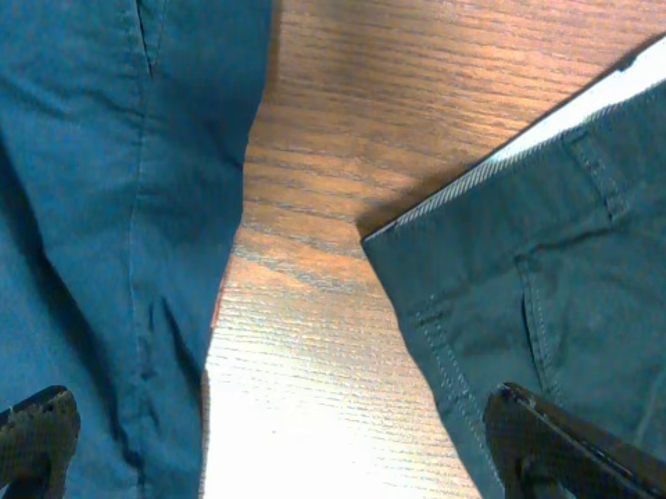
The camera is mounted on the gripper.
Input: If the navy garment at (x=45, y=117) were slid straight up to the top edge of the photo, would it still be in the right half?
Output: no
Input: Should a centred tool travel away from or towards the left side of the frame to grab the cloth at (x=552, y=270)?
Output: away from
